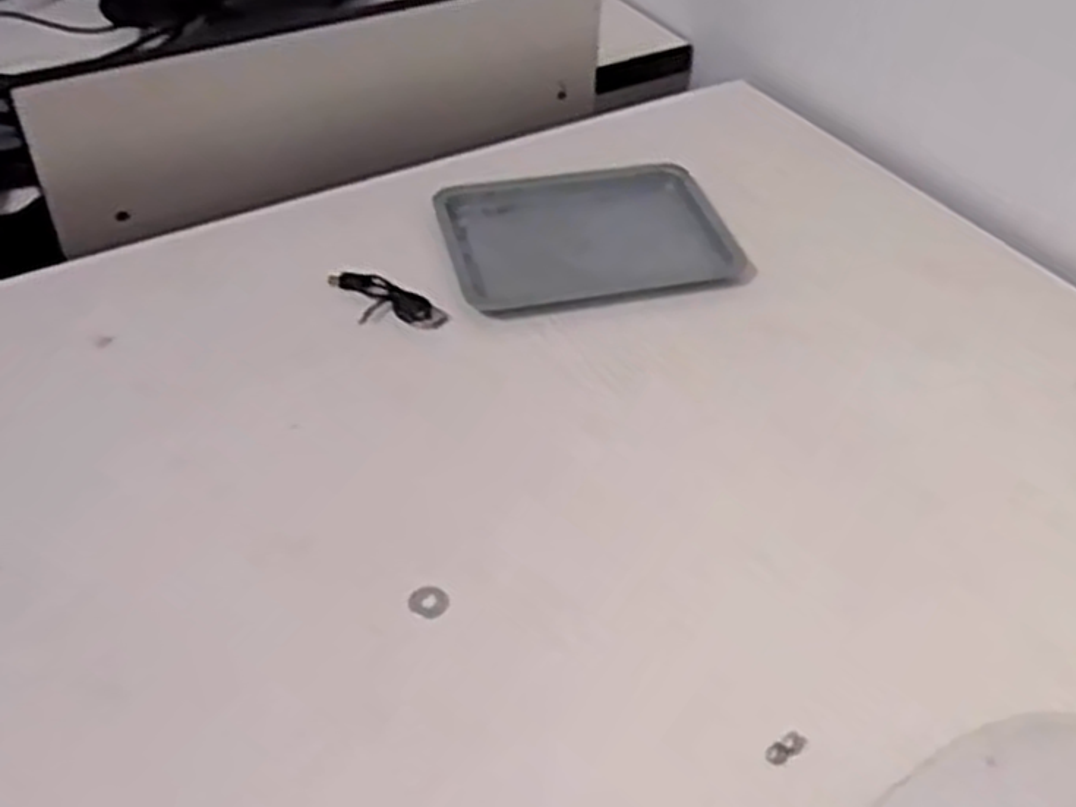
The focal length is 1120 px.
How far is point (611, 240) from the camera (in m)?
0.681
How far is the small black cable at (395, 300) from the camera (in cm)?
61.8
